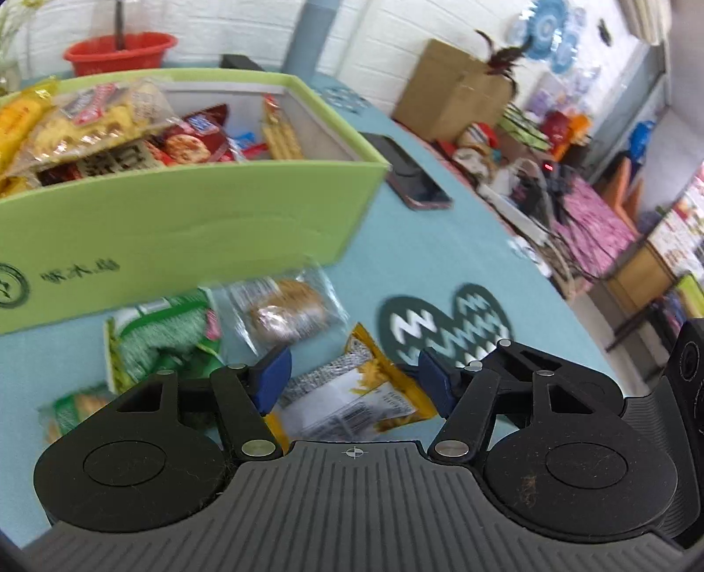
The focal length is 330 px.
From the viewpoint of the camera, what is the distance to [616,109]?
152.2cm

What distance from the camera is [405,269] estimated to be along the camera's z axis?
27.9cm

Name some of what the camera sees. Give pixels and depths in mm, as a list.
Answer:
- green box (185, 229): 144 mm
- cookie packet (286, 308): 174 mm

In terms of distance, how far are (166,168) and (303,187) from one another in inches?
2.84

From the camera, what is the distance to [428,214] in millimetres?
360

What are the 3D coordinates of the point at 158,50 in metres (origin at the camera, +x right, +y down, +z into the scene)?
(-0.269, -0.302, 0.299)

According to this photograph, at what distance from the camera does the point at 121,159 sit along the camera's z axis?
0.147m

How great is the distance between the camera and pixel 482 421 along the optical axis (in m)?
0.070

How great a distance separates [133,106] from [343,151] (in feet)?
0.458

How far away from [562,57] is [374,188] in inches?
54.12

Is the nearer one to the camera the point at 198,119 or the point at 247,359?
the point at 247,359

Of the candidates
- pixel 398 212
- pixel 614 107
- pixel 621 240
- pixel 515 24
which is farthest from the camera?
pixel 614 107

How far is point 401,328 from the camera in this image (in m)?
0.234

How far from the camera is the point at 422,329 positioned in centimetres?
24.2

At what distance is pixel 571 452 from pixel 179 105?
316 mm

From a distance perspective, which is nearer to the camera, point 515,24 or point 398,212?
point 398,212

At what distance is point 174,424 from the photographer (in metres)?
0.062

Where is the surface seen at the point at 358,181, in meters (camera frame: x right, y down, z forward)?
(0.000, -0.054, 0.184)
